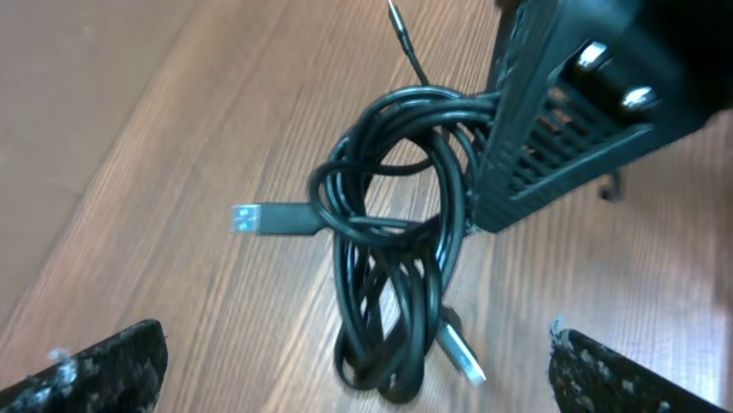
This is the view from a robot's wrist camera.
**Question:** How much farther off is the surface at (x=110, y=5) than the surface at (x=629, y=225), in millimeters? Use a full sentence.
**Answer:** From the viewpoint, the surface at (x=110, y=5) is farther than the surface at (x=629, y=225) by approximately 159 mm.

**Question:** depth from camera for the surface at (x=203, y=153)
Use millimeters. Use a full sentence.
**Answer:** From the viewpoint of this photo, the surface at (x=203, y=153) is 520 mm away.

**Question:** If I drew a straight line from the surface at (x=408, y=61) to the surface at (x=192, y=34), how long would it be, in millimeters? Use a full sentence.
**Answer:** From the surface at (x=408, y=61) to the surface at (x=192, y=34) it is 361 mm.

**Question:** Compare the surface at (x=408, y=61) with the surface at (x=192, y=34): which one is closer to the camera? Use a full sentence.
**Answer:** Between the surface at (x=408, y=61) and the surface at (x=192, y=34), the one more in the foreground is the surface at (x=408, y=61).

**Question:** Depth comparison between the surface at (x=729, y=308) and the surface at (x=571, y=6): which is farther? Use a full sentence.
**Answer:** Of the surface at (x=729, y=308) and the surface at (x=571, y=6), the more distant from the viewpoint is the surface at (x=729, y=308).

**Question:** What's the as-the-crow-flies distance from the surface at (x=110, y=5) to the surface at (x=571, y=6), in millimeters? Use a full sentence.
**Answer:** In the real scene, the surface at (x=110, y=5) and the surface at (x=571, y=6) are separated by 618 mm, point to point.

